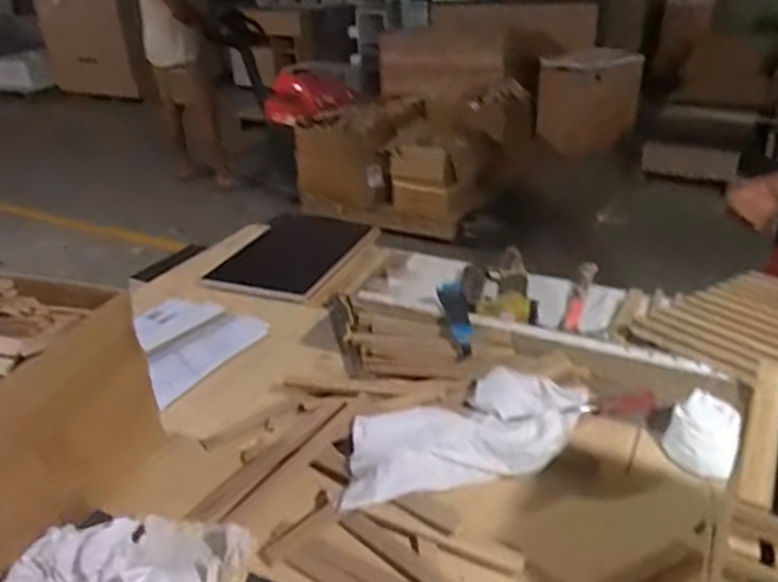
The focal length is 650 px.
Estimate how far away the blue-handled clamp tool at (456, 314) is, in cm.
101.7
